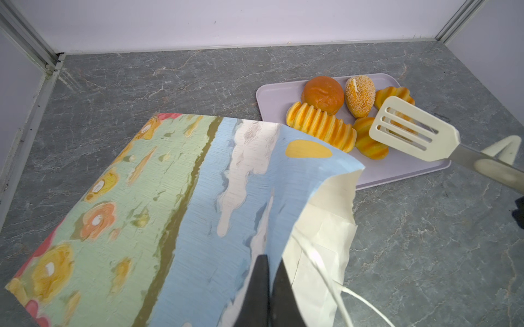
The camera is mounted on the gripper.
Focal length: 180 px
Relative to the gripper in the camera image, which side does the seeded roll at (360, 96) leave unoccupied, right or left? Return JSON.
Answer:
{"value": "left"}
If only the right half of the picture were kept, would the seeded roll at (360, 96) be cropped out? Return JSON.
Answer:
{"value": "no"}
